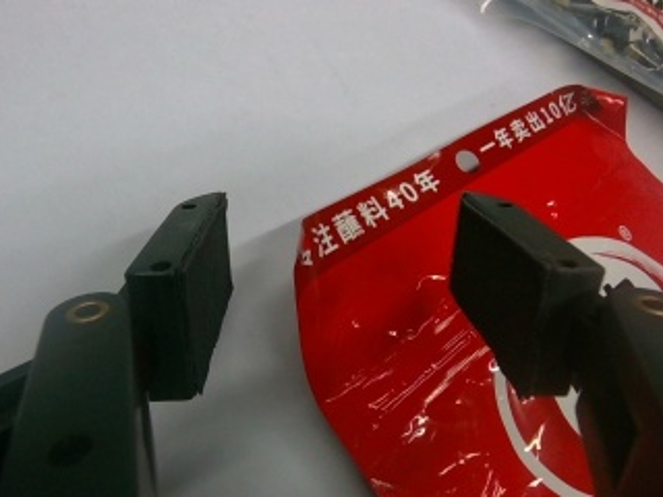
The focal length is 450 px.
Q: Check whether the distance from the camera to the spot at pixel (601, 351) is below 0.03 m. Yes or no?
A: No.
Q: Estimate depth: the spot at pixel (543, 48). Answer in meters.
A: 0.197 m.
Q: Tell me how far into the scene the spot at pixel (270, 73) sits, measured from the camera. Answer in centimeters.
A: 14.5 cm.
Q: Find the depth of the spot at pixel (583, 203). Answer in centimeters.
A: 14.8 cm.
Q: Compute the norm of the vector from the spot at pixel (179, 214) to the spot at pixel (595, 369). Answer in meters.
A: 0.078 m.
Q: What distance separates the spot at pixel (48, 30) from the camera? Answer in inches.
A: 5.1 in.
